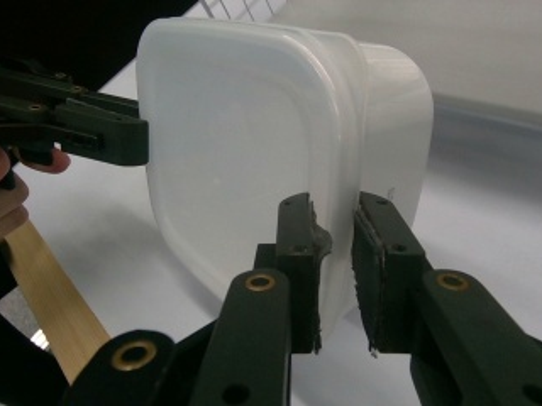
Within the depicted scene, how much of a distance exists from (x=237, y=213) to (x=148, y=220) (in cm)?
16.4

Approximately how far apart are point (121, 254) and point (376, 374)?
213 mm

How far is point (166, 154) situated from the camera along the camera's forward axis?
0.623ft

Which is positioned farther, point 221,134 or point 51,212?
point 51,212

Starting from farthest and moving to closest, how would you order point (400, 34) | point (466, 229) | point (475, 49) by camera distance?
point (400, 34) → point (475, 49) → point (466, 229)

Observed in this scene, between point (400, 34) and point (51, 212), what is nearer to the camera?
point (400, 34)

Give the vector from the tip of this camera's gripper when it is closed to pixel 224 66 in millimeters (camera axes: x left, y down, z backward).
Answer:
(35, -57, -26)

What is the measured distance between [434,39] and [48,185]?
40.0 centimetres

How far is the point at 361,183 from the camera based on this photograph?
0.13 m

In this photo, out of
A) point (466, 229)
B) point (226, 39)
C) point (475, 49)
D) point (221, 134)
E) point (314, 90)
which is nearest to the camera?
point (314, 90)

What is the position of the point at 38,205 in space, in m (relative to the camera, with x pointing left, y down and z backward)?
(0.238, 0.003, -0.396)

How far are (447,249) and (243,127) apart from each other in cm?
12.6

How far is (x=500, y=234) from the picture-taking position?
18.1 centimetres

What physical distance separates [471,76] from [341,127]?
18.2 centimetres

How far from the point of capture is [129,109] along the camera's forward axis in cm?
19.3

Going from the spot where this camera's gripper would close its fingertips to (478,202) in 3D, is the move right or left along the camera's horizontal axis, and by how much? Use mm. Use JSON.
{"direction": "right", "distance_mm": 97}

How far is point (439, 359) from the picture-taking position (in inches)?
2.51

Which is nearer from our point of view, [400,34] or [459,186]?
[459,186]

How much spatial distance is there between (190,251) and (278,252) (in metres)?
0.13

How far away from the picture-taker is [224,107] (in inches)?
5.86

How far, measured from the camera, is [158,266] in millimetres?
273

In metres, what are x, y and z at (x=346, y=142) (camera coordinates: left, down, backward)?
(-0.020, -0.016, -0.096)

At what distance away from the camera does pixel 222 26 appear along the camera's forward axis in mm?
132

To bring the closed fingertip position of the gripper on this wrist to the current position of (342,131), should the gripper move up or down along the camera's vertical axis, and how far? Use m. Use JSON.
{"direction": "up", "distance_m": 0.025}

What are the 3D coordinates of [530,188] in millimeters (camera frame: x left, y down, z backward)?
(-140, -8, -186)

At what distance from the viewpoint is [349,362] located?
0.588 feet

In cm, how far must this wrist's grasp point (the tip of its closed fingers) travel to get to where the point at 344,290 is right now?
2.4
